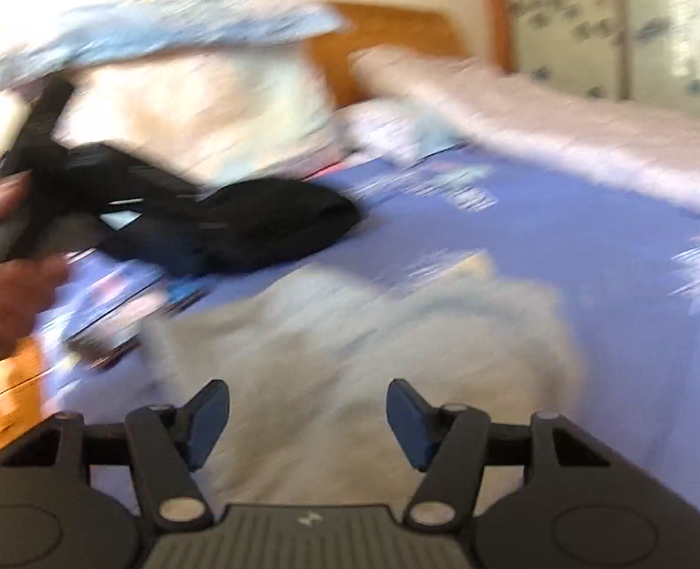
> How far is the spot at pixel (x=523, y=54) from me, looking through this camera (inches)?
Estimated at 80.8in.
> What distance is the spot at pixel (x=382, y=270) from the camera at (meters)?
Estimated at 0.535m.
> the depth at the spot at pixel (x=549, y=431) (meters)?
The depth is 0.081m.
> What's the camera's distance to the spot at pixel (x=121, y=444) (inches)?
About 3.1in from the camera.
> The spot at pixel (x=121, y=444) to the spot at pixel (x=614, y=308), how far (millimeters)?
It comes to 475mm.
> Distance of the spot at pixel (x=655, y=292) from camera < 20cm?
no
